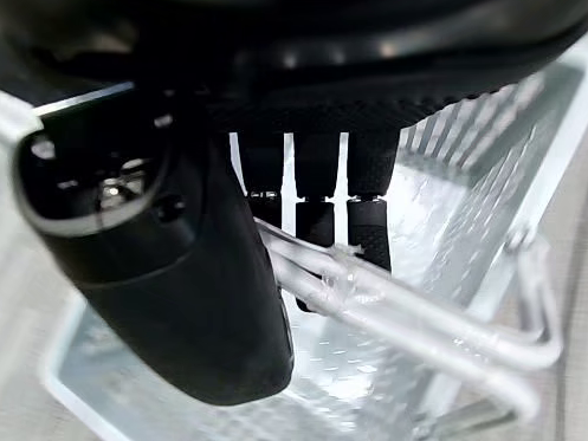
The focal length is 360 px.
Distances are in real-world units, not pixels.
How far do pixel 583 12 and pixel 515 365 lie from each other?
0.13 meters

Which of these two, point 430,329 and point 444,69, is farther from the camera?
point 430,329

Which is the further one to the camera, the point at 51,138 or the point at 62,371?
the point at 62,371

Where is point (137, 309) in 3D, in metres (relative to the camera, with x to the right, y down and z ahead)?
(-0.024, 0.014, 0.054)

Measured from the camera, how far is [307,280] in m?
0.10

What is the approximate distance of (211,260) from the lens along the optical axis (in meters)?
0.05

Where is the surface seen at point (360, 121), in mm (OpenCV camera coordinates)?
(15, -23, 84)

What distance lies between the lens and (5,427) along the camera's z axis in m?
0.59

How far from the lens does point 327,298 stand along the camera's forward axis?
98mm

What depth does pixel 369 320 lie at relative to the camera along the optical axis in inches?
4.01

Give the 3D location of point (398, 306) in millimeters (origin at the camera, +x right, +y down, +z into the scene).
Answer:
(31, 26, 106)

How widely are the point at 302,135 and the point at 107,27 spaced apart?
0.06 m

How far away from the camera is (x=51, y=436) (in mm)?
577

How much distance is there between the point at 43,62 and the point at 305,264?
0.07 metres

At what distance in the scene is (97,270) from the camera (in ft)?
0.16

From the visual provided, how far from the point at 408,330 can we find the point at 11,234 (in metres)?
0.84

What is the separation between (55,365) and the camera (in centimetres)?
26.6

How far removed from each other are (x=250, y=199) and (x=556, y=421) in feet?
2.26

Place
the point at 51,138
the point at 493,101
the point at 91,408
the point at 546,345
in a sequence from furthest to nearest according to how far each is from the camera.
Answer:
the point at 493,101, the point at 91,408, the point at 546,345, the point at 51,138

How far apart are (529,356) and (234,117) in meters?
0.14

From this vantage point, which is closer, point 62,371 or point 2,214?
point 62,371

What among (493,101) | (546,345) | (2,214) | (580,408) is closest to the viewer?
(546,345)

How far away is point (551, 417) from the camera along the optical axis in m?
0.55
